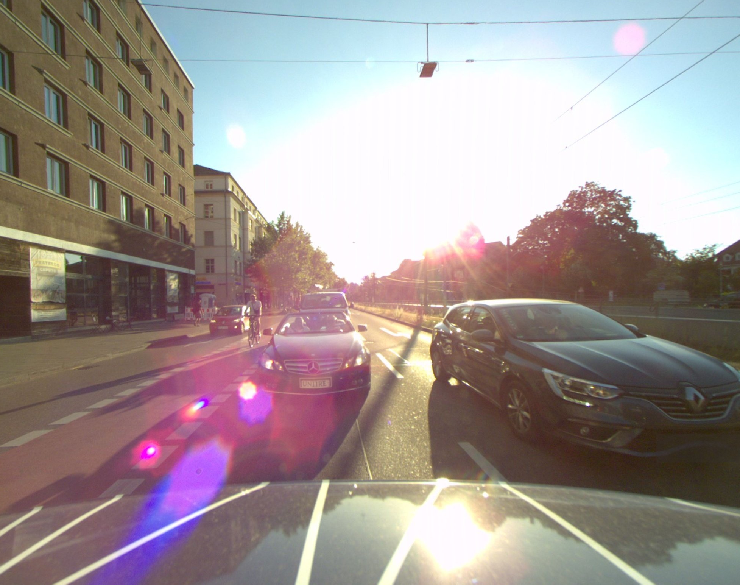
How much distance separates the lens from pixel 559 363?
369 centimetres

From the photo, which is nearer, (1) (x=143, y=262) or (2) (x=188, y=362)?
(2) (x=188, y=362)

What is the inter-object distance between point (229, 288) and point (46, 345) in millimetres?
29832

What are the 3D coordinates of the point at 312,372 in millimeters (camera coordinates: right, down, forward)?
(-845, 1127, 4748)

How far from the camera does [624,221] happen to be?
5821 centimetres

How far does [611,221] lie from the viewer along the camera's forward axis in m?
56.2

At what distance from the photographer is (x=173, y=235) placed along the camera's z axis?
977 inches

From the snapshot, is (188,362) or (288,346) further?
(188,362)

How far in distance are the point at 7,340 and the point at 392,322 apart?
63.1 feet

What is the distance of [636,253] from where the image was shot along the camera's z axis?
57.9 meters

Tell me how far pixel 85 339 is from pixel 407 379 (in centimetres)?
1450

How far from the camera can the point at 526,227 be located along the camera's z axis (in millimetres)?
71630

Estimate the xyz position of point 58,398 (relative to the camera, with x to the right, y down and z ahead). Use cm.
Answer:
(-597, 201, 576)

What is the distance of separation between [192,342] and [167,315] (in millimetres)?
11406

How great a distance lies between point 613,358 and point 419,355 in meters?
6.43

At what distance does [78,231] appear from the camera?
587 inches

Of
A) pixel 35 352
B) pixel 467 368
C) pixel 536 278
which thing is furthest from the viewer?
pixel 536 278

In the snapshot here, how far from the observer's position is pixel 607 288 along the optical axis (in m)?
67.2

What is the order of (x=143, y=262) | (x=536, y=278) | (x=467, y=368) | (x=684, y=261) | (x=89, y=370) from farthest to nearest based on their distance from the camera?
(x=684, y=261)
(x=536, y=278)
(x=143, y=262)
(x=89, y=370)
(x=467, y=368)

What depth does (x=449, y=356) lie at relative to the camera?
553 centimetres

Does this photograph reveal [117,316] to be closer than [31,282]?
No

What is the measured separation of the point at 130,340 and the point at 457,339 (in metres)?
14.1

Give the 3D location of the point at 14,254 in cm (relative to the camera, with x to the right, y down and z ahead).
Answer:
(-1361, -147, 1155)
